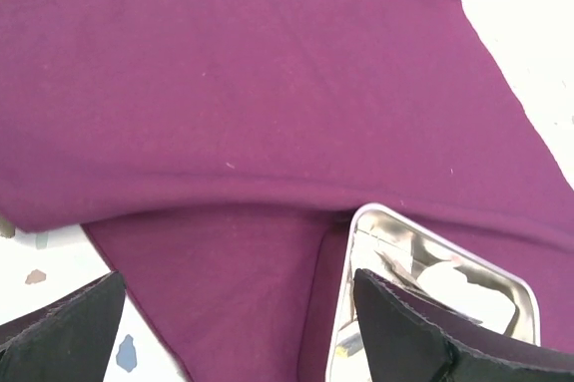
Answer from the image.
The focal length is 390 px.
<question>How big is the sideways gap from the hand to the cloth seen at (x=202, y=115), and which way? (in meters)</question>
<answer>left 0.036 meters</answer>
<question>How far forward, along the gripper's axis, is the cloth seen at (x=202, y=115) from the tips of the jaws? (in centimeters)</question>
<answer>17.4 centimeters</answer>
